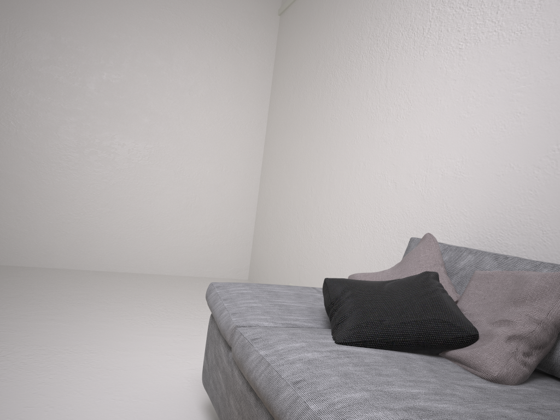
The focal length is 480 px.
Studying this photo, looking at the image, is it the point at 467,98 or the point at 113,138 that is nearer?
the point at 467,98

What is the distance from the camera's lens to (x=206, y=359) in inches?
70.4

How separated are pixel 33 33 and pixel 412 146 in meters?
3.74

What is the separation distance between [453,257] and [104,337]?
6.33 feet

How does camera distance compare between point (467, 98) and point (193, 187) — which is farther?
point (193, 187)

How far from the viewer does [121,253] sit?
481 cm

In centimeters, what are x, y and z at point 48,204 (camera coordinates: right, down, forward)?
(-235, -5, 455)

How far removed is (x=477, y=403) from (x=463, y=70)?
182 centimetres

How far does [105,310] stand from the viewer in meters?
3.26

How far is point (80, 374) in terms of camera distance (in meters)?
2.11

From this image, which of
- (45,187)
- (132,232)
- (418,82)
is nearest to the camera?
(418,82)

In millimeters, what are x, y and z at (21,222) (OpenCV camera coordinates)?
(-2566, 114, 4475)

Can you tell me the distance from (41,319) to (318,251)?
6.26ft

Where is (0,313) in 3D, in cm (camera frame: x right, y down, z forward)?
(-179, 61, 290)

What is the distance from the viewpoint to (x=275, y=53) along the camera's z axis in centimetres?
530

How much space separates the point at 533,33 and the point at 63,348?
2612mm

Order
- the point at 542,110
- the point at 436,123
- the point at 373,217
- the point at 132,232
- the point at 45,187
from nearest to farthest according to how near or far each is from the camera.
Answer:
the point at 542,110, the point at 436,123, the point at 373,217, the point at 45,187, the point at 132,232

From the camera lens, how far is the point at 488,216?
7.02ft

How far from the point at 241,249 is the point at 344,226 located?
7.02 ft

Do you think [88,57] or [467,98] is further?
[88,57]

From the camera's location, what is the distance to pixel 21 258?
4.49 metres

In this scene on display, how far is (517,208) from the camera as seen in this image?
1.99 meters

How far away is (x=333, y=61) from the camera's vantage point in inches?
152
